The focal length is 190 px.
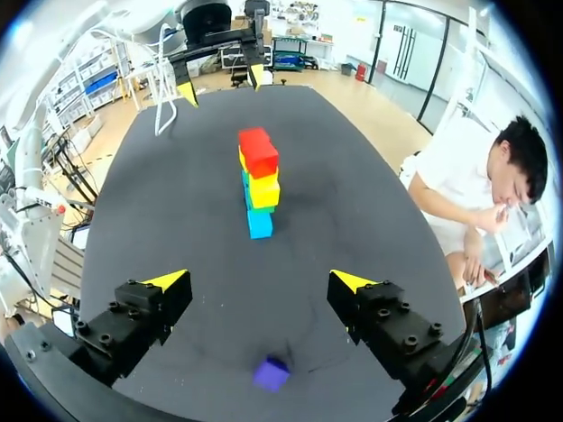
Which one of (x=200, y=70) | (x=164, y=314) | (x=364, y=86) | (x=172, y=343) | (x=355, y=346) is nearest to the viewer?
(x=164, y=314)

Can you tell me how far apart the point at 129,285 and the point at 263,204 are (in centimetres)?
17.9

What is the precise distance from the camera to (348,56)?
133.82 inches

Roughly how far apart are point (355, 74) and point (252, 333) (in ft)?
16.73

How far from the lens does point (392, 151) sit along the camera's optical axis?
5.836 ft

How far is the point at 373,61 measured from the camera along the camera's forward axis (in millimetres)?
2869

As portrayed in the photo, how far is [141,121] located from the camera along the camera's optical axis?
447 mm

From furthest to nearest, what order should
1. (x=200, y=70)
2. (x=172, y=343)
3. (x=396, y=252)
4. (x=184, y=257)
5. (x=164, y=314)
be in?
1. (x=200, y=70)
2. (x=396, y=252)
3. (x=184, y=257)
4. (x=172, y=343)
5. (x=164, y=314)

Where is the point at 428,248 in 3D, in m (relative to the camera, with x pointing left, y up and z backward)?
(-0.283, -0.073, -0.281)

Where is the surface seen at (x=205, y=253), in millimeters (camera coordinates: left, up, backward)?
(106, -61, -249)

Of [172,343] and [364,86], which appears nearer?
[172,343]

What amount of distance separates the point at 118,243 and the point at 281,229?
0.28m

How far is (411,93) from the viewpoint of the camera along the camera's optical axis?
2.64 meters

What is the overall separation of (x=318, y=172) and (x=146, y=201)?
0.33 metres

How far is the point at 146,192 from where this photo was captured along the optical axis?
297 millimetres

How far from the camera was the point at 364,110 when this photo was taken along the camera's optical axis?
2290 mm

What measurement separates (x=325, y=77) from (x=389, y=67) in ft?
5.84

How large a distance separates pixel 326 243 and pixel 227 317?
173 millimetres

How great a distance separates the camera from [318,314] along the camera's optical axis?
21.7 centimetres

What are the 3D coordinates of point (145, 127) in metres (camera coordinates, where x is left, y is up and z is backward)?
(0.403, 0.252, -0.426)

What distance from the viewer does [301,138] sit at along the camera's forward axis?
421 mm

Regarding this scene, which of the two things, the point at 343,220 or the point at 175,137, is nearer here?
the point at 343,220

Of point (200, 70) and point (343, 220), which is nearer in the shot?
point (343, 220)
